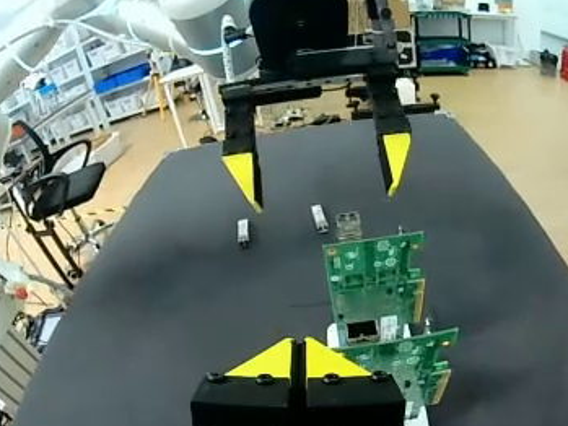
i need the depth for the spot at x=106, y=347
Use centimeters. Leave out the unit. 35.8
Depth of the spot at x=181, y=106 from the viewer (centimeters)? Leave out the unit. 379.2
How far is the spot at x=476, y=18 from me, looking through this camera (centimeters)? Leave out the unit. 328.2
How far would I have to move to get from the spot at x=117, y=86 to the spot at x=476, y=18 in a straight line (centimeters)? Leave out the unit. 448.7
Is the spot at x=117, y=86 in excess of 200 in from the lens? nope
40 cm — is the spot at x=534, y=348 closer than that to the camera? yep
